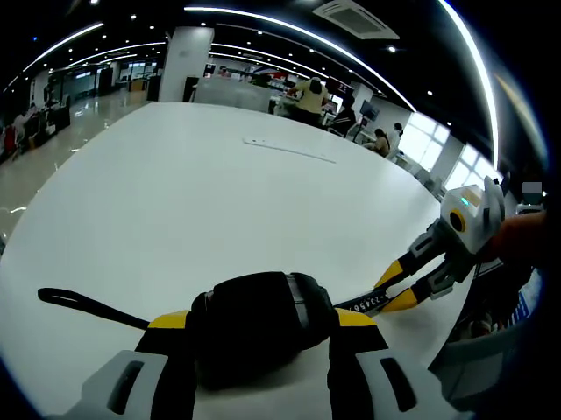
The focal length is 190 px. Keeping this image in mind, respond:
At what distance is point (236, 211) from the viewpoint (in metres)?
0.246

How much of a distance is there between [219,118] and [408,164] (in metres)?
5.538

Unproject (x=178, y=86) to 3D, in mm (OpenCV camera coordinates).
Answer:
(-2448, -3629, 3527)

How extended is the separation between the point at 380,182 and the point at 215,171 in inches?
23.83

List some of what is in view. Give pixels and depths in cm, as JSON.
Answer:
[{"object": "black tape measure case", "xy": [259, 326], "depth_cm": 6.9}, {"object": "white power strip", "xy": [288, 149], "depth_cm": 51.1}, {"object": "blade", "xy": [361, 304], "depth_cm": 17.6}]

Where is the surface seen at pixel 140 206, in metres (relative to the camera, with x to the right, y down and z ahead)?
(-0.166, -0.019, 0.197)

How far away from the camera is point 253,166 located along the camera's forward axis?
360mm

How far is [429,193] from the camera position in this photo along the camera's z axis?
106.9cm

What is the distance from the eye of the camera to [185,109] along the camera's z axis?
61.3cm

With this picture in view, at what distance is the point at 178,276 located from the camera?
0.506 ft

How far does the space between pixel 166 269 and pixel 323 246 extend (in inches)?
7.66

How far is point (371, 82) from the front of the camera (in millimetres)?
4284

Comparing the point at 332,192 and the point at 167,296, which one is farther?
the point at 332,192

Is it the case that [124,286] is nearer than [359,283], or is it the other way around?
[124,286]

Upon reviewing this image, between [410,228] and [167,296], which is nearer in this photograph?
[167,296]

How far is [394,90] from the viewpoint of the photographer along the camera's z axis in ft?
11.756

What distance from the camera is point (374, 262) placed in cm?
25.1

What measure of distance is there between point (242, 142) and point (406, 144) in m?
6.627
